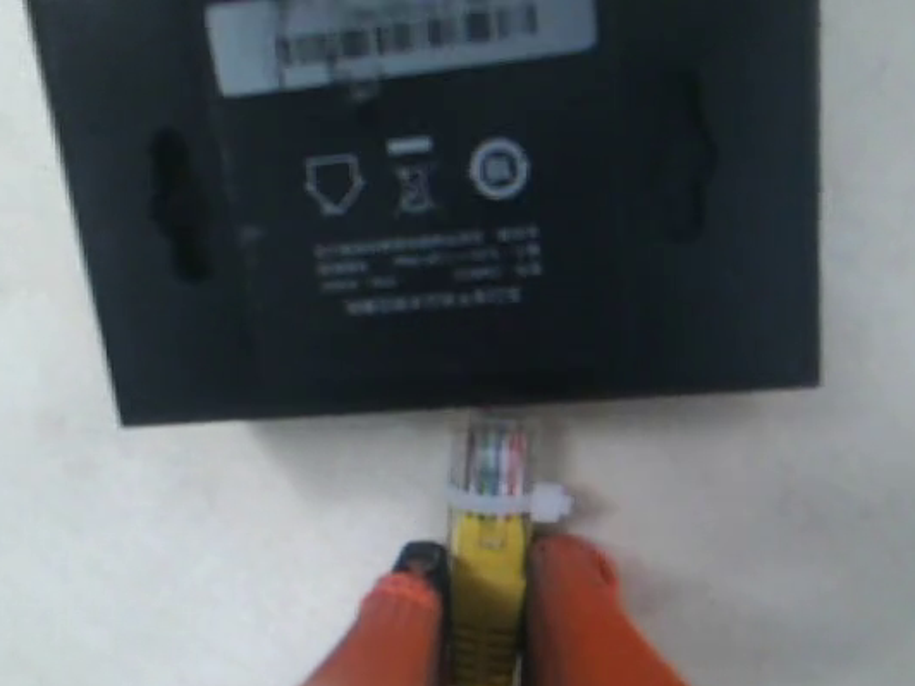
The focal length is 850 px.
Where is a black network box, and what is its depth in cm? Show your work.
Location: (432, 191)
Edges: (74, 213), (817, 209)
Span in the image = √((817 - 74)² + (213 - 209)²) = 743 px
True span ≈ 7.9 cm
Distance = focal length · true span / span in the image = 850 · 7.9 / 743 = 9.0 cm
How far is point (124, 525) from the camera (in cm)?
13.4
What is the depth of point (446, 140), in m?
0.087
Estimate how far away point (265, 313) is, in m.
0.094
